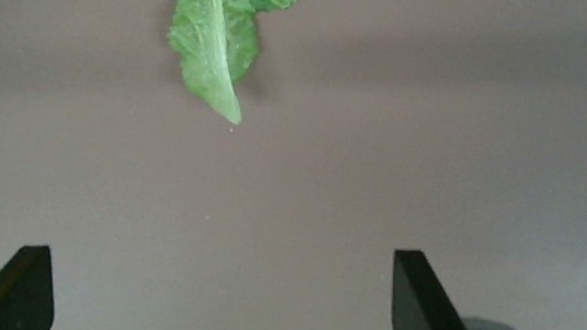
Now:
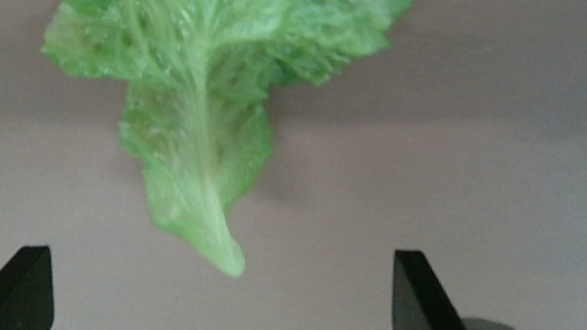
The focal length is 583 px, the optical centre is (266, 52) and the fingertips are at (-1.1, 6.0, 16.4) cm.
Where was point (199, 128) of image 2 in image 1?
[218, 20]
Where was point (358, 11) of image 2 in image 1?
out of view
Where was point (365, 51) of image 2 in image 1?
out of view
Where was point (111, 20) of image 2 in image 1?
out of view
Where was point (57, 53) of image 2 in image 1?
out of view
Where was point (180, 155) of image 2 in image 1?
[206, 42]
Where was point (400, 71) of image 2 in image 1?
out of view
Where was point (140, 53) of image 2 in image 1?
out of view
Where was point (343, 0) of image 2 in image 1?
out of view
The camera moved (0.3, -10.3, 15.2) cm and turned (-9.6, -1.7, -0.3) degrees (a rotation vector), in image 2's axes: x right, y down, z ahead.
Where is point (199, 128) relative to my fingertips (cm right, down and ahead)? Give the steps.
Match in image 1: (218, 20)
Lens distortion: small
Corrected for the turn = (218, 20) rotated by (9.6, 1.7, 0.3) degrees = (235, -80)
Disparity in y = -80 - 128 = -208 px
Pixels from centre = -80 - 52 = -132 px
Depth = (focal length × move down - pixels from centre × move ahead) / disparity = (583 × (-10.3) - (-132) × 15.2) / (-208) = (-6004.9 - (-2006.4)) / (-208) = -3998.5 / (-208) = 19.2 cm
Right of the camera = (x - centre x) × depth / focal length = (199 - 266) × 19.2 / 583 = -2.2 cm
Down from the camera = (y - centre y) × depth / focal length = (128 - 52) × 19.2 / 583 = 2.5 cm
From the fingertips = (right, down, depth) - fingertips = (-2.2, 2.5, 19.2) - (-1.1, 6.0, 16.4) = (-1.1, -3.5, 2.8) cm
Between the fingers? no
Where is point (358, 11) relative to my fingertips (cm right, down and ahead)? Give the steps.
Match in image 1: out of view, so can't triangulate
Depth ≈ 18.1 cm
Right of the camera = (x - centre x) × depth / focal length = (358 - 266) × 18.1 / 583 = 2.9 cm
Down from the camera = (y - centre y) × depth / focal length = (11 - 52) × 18.1 / 583 = -1.3 cm
From the fingertips = (right, down, depth) - fingertips = (2.9, -1.3, 18.1) - (-1.1, 6.0, 16.4) = (4.0, -7.3, 1.7) cm
Between the fingers? no
